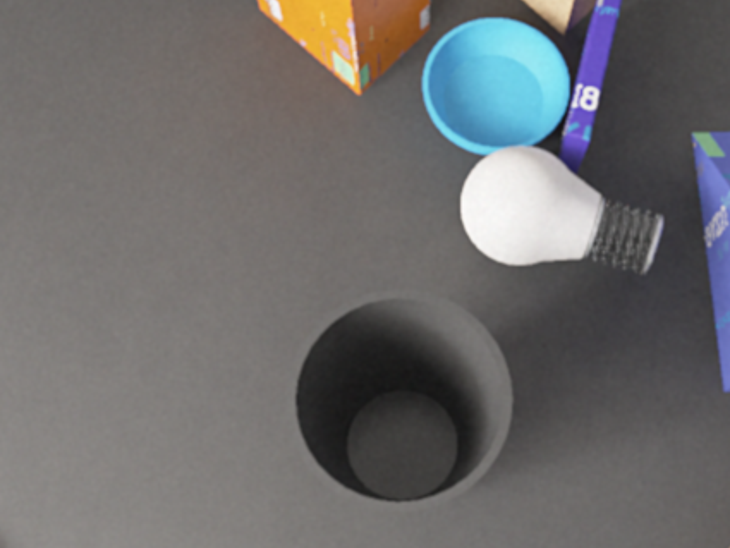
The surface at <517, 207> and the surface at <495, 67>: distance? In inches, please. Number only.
3.6
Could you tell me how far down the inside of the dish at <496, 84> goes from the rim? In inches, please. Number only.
0.6
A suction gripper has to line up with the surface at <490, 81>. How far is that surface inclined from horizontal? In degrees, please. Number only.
0
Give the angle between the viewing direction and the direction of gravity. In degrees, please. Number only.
18
